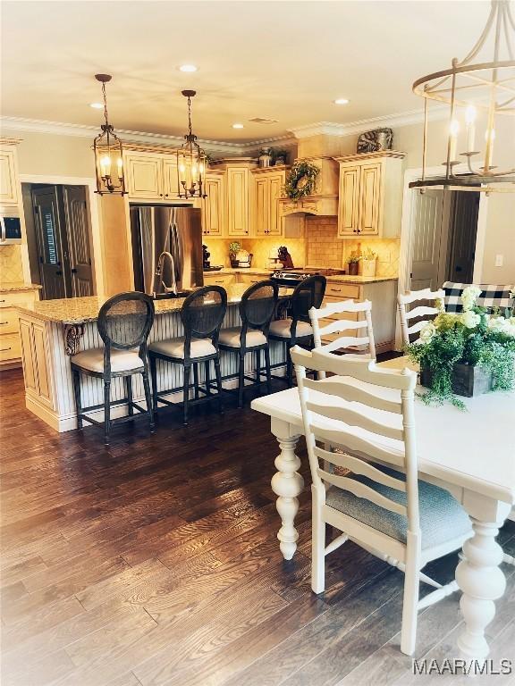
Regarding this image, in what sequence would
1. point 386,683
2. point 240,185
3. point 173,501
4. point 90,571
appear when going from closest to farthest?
point 386,683 → point 90,571 → point 173,501 → point 240,185

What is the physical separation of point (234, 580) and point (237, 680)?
20.3 inches

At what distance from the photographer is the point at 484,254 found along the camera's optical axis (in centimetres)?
543

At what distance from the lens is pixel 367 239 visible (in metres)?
6.62

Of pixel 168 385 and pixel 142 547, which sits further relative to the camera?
pixel 168 385

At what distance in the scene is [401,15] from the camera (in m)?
3.09

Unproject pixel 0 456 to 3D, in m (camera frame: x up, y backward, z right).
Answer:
(-0.77, -3.53, -1.73)

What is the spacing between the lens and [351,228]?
6465 millimetres

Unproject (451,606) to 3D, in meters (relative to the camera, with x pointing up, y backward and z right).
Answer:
(-1.05, -2.08, 0.77)

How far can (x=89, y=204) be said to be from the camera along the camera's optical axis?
654 centimetres

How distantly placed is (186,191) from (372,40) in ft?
6.77

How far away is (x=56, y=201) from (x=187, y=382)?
14.4 ft

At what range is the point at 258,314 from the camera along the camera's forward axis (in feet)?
14.2

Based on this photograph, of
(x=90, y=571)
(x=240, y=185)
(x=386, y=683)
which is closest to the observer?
(x=386, y=683)

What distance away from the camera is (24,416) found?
4270 mm

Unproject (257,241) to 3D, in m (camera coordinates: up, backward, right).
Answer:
(1.55, -8.00, -0.01)

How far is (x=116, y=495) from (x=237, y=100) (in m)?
3.90

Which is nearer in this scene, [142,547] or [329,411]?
[329,411]

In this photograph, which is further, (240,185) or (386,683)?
(240,185)

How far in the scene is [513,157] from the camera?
511cm

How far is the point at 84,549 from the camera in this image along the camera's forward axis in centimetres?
249

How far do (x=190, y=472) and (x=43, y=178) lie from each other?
14.8 ft

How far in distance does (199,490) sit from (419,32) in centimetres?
319
